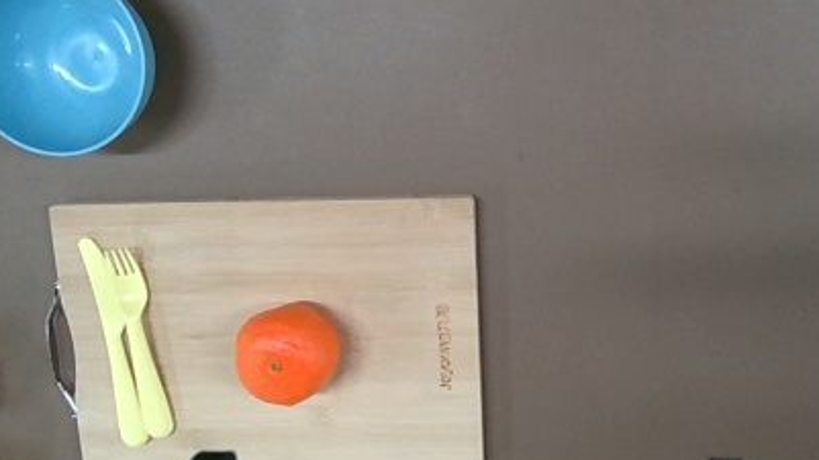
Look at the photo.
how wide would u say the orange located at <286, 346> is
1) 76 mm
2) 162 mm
1
